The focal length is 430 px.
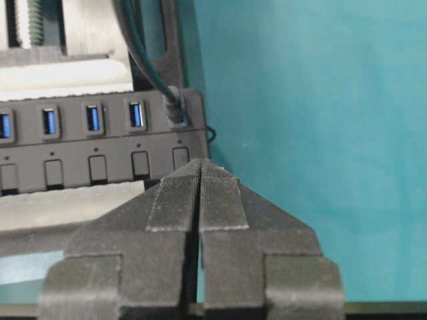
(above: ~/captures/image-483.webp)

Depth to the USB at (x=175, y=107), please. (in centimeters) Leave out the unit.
19.8
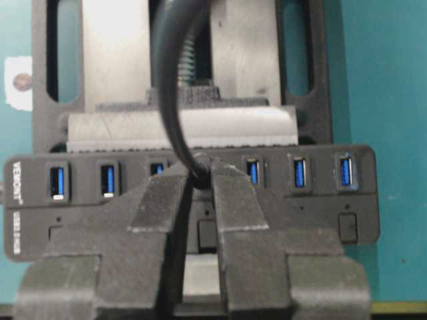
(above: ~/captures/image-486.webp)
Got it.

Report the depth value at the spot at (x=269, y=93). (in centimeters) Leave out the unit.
21.8
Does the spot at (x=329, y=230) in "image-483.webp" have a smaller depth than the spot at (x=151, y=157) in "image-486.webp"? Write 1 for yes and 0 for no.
0
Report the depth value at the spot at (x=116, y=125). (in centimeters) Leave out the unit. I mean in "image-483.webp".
21.5
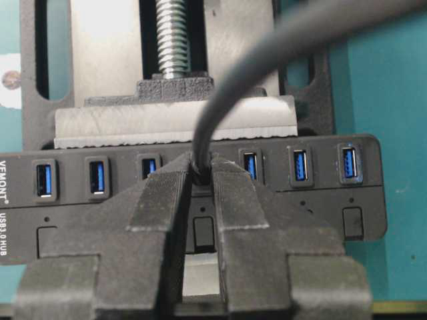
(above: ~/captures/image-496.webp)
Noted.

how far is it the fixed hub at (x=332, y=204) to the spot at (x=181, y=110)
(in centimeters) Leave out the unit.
7.3
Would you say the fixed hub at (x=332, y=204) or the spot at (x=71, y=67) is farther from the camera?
spot at (x=71, y=67)
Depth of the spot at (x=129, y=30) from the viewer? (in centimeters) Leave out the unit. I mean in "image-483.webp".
11.9
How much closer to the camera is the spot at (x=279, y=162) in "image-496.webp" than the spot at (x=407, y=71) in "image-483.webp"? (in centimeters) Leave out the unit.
12.1
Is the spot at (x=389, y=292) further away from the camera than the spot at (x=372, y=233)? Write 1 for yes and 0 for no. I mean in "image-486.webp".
1
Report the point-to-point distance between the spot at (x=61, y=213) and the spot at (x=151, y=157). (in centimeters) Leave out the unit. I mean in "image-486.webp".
4.4
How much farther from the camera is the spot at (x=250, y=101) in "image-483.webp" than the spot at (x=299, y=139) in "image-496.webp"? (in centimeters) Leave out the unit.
10.1
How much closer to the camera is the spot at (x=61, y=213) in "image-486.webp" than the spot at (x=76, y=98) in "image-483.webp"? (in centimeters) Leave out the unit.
3.2
